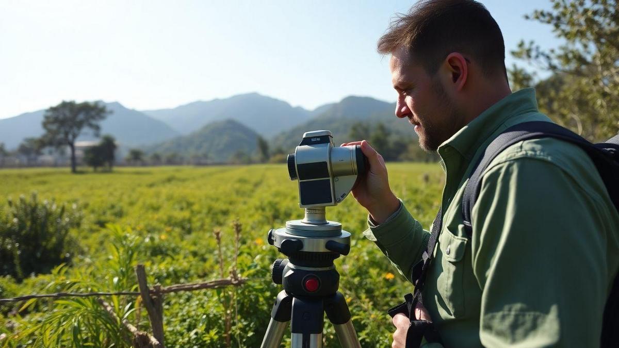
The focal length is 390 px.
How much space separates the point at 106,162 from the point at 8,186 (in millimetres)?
37182

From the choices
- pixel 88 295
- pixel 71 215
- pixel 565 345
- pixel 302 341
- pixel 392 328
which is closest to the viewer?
pixel 565 345

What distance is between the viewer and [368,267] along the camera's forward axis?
4.05 m

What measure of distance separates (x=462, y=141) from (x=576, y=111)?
1068 centimetres

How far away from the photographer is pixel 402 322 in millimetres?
1369

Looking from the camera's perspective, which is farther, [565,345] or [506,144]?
[506,144]

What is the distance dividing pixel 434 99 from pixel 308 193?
57 cm

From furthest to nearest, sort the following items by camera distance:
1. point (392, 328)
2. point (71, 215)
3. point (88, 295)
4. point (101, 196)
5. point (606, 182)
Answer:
point (101, 196) → point (71, 215) → point (392, 328) → point (88, 295) → point (606, 182)

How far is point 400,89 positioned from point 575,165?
689 millimetres

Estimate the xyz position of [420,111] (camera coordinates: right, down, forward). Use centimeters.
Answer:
(40, -22, 140)

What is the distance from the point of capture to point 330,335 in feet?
8.86

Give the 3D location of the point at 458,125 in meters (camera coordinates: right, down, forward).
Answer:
(0.52, -0.17, 1.38)

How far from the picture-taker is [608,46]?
5.81 meters

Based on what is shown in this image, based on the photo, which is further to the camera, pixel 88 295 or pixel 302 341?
pixel 88 295

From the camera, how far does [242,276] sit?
2926 millimetres

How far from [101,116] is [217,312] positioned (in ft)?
225

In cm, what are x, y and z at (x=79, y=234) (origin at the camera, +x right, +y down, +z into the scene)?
(-432, 113, 738)

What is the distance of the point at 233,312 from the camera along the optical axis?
9.27 ft

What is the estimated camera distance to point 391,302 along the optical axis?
357 cm

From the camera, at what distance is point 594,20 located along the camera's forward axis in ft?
17.6

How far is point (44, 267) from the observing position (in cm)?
534

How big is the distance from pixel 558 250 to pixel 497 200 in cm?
16

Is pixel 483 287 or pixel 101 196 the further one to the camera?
pixel 101 196
